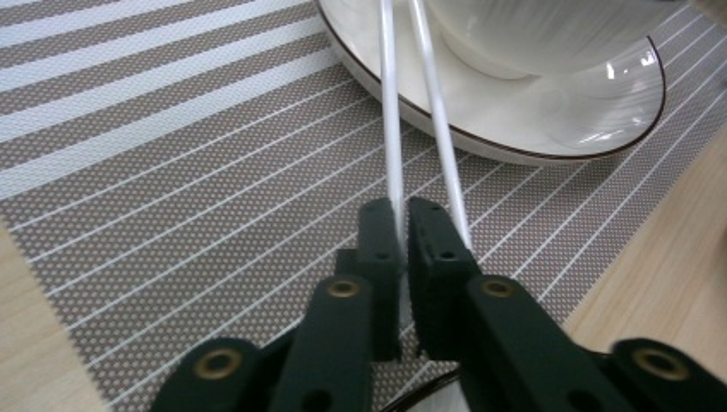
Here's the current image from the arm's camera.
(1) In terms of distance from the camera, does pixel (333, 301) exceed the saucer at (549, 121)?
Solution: Nope
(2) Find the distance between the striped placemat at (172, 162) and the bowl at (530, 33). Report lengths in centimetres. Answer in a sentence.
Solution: The bowl at (530, 33) lies at a distance from the striped placemat at (172, 162) of about 14.3 cm.
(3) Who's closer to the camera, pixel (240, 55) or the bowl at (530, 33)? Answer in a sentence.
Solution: From the camera's viewpoint, the closer of pixel (240, 55) and the bowl at (530, 33) is the bowl at (530, 33).
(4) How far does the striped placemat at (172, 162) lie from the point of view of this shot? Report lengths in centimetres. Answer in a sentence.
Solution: From where the picture was taken, the striped placemat at (172, 162) is about 13.9 cm away.
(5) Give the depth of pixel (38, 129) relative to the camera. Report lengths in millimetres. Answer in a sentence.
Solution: Pixel (38, 129) sits 134 mm from the camera.
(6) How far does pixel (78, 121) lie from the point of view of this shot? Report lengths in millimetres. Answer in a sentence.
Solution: Measured from the camera, pixel (78, 121) is 139 mm away.
